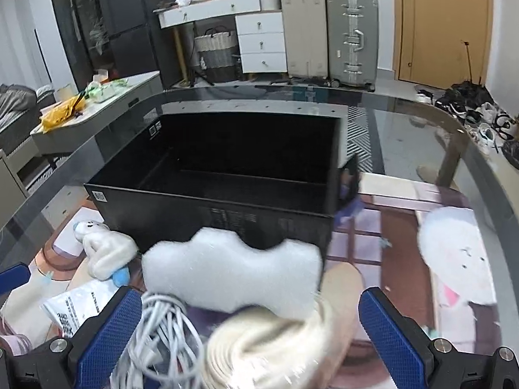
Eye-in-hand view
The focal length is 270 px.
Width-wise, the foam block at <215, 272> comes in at 1.6 in.
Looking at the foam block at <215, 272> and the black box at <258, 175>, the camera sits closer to the foam block.
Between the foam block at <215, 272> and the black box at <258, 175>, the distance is 6.0 in.
